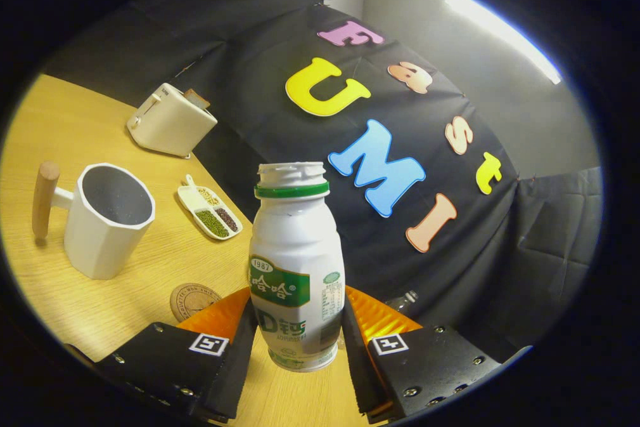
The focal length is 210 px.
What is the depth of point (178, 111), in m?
0.348
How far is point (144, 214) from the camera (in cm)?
13.2
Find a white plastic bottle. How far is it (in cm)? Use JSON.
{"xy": [295, 251], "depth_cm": 8.8}
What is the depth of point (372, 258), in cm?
56.4
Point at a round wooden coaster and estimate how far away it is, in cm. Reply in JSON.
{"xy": [194, 295], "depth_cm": 19.5}
